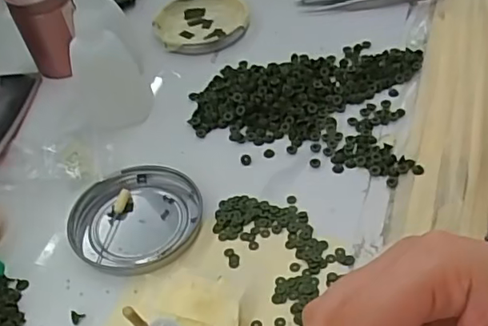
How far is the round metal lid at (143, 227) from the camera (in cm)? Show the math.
Endpoints: (66, 222), (202, 222)
Real size ~ 8.2 cm
Size in the image = 202 - 66 = 136 px
Focal length ~ 560 px
Distance from the camera = focal length * real size / size in the image = 560 * 8.2 / 136 = 33.8 cm
